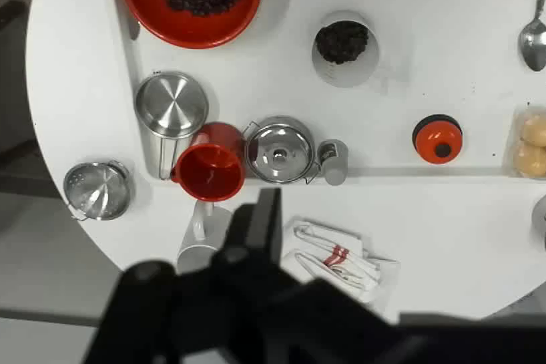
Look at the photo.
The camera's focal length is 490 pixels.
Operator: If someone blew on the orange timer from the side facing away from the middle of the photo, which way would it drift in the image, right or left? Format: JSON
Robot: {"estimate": "left"}
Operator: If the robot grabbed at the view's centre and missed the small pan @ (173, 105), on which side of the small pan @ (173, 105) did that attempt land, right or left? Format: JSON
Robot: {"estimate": "right"}
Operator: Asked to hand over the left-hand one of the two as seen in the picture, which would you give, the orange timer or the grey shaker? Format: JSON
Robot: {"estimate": "the grey shaker"}
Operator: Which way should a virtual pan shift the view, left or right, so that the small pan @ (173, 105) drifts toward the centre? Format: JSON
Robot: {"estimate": "left"}
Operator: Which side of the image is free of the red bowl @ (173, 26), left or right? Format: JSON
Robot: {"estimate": "right"}
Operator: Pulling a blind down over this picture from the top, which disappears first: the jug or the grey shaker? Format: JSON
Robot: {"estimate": "the jug"}
